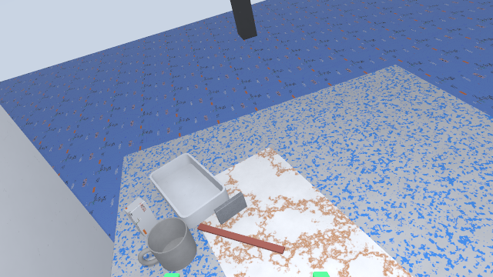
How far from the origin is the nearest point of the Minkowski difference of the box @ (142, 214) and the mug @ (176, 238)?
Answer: 6.0 centimetres.
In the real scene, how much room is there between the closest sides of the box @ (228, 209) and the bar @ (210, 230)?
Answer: 1.2 centimetres.
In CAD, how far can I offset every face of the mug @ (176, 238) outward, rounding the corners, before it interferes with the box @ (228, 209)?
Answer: 6.4 centimetres.
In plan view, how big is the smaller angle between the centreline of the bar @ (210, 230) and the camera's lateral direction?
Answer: 25 degrees.
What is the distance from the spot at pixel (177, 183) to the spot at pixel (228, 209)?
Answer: 20.0 centimetres.
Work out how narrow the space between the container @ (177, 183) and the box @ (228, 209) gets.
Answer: 3.0 centimetres.
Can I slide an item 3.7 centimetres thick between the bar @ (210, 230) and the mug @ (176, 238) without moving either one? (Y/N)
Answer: N.
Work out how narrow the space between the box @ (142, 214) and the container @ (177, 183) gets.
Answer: 4.1 centimetres.
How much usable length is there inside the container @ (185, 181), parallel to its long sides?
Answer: 19.6 centimetres.
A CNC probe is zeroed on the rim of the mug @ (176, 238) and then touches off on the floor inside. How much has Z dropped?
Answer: 6.4 centimetres.
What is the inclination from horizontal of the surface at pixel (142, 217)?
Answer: 90 degrees.
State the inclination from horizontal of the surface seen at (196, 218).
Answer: 90 degrees.
